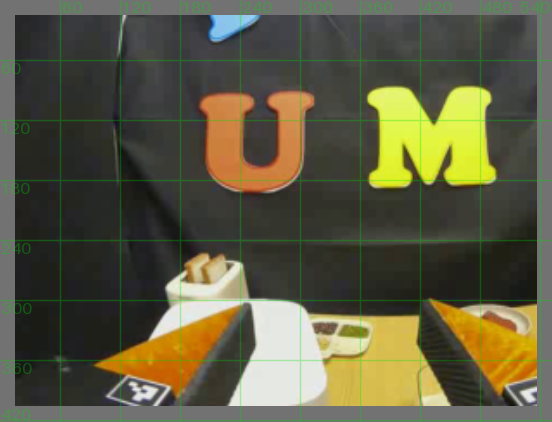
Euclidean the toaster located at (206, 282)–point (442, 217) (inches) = 23.3
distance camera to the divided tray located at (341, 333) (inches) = 28.6
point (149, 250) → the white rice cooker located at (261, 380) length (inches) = 28.1
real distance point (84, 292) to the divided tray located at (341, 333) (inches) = 26.0
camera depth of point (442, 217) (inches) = 32.5
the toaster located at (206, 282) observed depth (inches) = 28.3
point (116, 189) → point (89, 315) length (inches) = 16.0
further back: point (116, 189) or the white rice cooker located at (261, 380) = point (116, 189)
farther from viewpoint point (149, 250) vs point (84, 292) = point (149, 250)
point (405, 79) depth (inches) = 31.2
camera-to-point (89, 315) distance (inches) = 33.2
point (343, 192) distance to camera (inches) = 34.5
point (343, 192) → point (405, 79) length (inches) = 14.5
